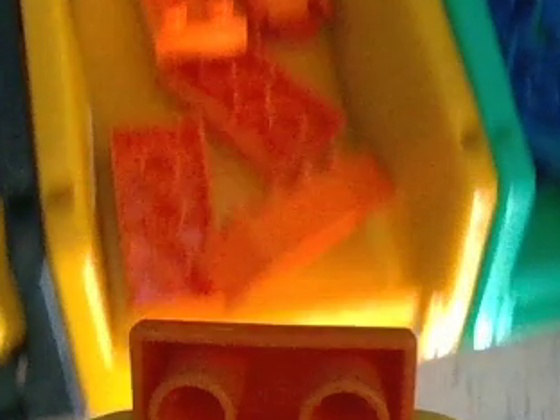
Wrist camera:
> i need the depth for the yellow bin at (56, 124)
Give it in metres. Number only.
0.175
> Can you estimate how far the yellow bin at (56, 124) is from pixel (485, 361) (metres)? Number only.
0.180
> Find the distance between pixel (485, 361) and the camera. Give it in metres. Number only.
0.266
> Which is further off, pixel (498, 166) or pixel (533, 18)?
pixel (533, 18)
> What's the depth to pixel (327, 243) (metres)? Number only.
0.232
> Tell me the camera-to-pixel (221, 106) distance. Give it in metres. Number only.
0.246
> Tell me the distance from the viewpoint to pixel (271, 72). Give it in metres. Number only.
0.249
